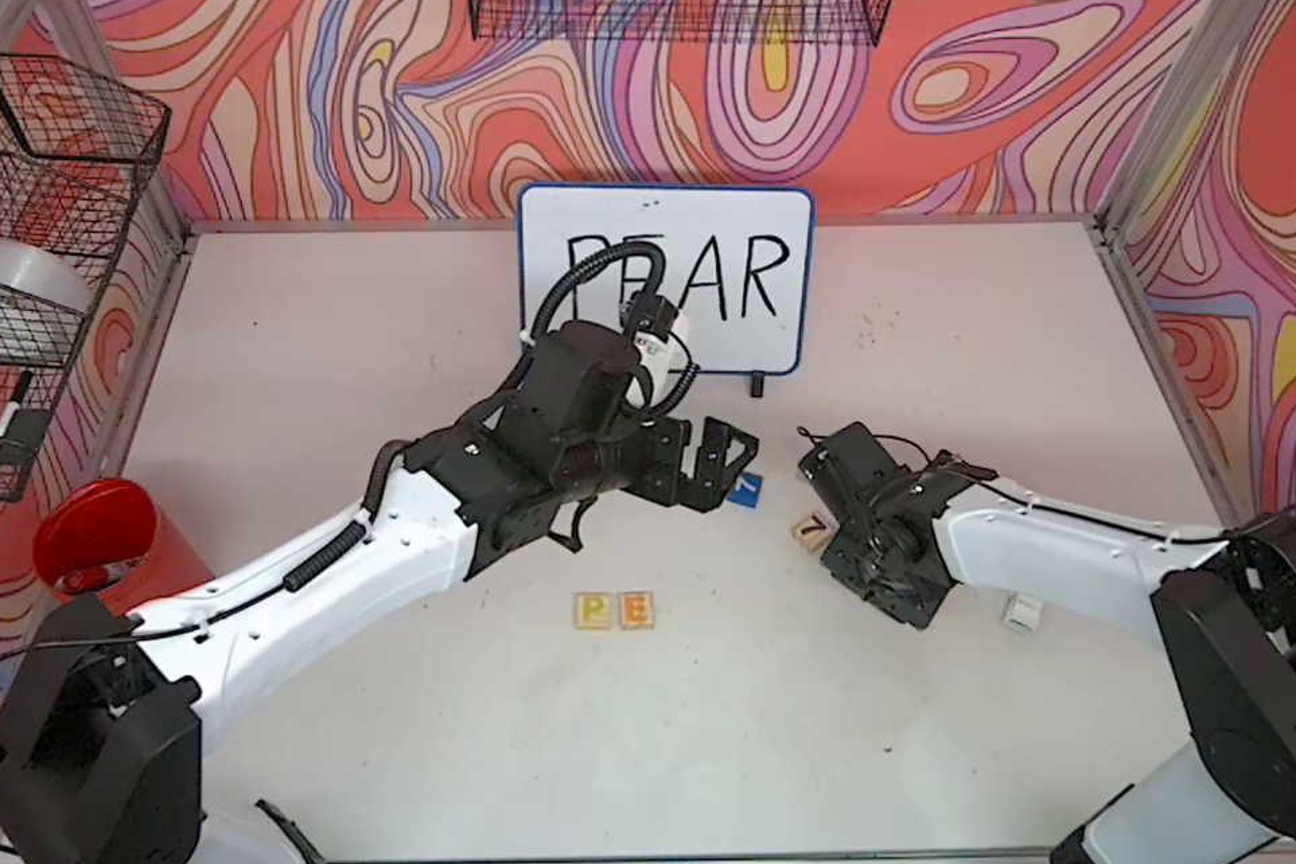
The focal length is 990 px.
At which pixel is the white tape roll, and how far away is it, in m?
(4, 295), 0.706 m
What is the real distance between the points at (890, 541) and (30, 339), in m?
0.65
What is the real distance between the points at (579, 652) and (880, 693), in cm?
26.8
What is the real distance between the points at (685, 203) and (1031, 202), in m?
0.55
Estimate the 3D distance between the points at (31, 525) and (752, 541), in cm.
63.2
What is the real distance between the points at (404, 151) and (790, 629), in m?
0.70
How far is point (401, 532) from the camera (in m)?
0.53
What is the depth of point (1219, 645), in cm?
46.2
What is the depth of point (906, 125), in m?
1.17
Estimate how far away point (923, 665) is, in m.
0.89
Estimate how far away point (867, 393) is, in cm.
107.8
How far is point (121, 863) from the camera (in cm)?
41.9
